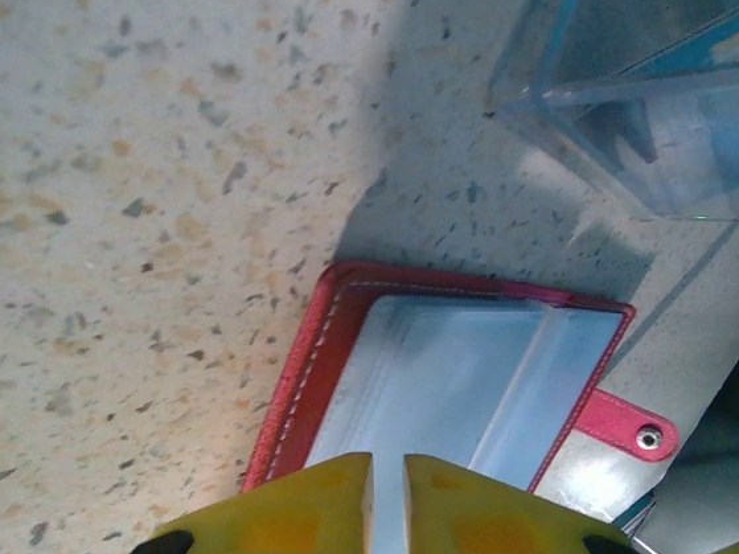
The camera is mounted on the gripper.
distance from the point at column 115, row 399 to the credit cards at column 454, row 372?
About 7.1 centimetres.
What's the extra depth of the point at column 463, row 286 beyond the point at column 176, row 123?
About 5.2 centimetres.
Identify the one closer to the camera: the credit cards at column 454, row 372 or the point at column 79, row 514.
The point at column 79, row 514.
